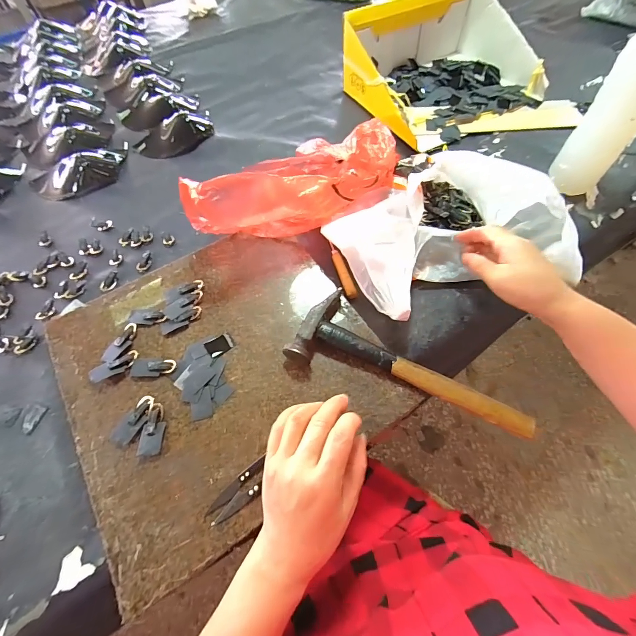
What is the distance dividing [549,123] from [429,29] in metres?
0.31

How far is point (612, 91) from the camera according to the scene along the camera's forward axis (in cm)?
35.3

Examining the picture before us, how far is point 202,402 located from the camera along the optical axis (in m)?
0.32

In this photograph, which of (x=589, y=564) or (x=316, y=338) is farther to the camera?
(x=589, y=564)

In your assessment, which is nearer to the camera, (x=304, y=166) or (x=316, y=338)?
(x=316, y=338)

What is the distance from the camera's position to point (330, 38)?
718mm

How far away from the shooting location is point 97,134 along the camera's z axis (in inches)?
22.09

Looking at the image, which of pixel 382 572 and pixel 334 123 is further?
pixel 334 123

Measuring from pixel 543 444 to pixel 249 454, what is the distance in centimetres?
107.5

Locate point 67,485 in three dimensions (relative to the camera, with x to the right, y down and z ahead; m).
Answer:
(-0.230, 0.153, 0.307)

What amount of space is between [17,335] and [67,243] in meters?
0.14

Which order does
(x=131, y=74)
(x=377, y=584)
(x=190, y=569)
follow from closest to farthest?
1. (x=190, y=569)
2. (x=377, y=584)
3. (x=131, y=74)

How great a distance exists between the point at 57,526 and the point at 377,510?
304 mm

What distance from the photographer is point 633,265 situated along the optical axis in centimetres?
138.1

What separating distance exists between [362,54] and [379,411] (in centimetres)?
56.0

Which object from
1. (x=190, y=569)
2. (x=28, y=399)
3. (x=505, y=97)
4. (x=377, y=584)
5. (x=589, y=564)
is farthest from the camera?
(x=589, y=564)

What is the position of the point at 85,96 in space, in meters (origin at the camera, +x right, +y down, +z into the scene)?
(-0.454, -0.433, 0.620)

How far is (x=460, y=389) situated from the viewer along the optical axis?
0.994 ft

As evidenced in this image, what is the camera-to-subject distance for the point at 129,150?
547 mm

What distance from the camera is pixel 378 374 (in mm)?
324

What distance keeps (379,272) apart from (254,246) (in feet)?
0.55

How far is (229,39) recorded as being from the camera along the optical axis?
2.505ft

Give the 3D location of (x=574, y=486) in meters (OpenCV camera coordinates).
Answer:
(0.750, 0.490, 0.940)
